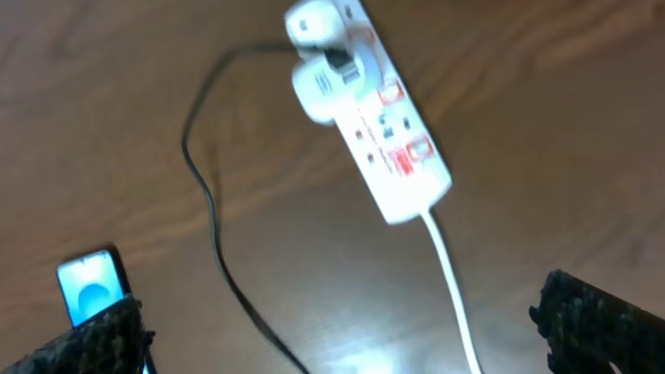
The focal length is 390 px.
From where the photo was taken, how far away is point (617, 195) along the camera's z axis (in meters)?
0.32

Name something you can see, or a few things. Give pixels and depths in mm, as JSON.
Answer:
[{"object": "socket", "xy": [373, 125], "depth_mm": 329}, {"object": "white adapter", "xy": [328, 82], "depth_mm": 301}, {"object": "phone", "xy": [95, 287], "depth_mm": 405}]

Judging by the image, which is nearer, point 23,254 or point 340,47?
point 340,47

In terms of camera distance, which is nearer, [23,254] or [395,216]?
[395,216]

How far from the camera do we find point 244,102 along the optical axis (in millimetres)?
375

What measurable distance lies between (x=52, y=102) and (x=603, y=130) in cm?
53.4

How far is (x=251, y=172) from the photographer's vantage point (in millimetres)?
377

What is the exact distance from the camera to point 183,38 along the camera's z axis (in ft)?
1.26

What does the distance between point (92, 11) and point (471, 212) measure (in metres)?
0.43

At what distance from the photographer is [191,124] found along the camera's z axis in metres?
0.39

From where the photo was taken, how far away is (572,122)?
0.33m

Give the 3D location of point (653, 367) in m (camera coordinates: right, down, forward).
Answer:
(0.051, 0.029, 0.063)

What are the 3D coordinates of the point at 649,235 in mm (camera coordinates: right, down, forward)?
(256, 39, 319)

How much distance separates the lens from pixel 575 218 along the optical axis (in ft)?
1.08

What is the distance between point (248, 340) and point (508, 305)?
0.792ft

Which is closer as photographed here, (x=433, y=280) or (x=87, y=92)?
(x=433, y=280)

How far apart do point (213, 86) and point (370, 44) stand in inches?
6.20

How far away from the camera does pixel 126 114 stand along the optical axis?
1.307 ft
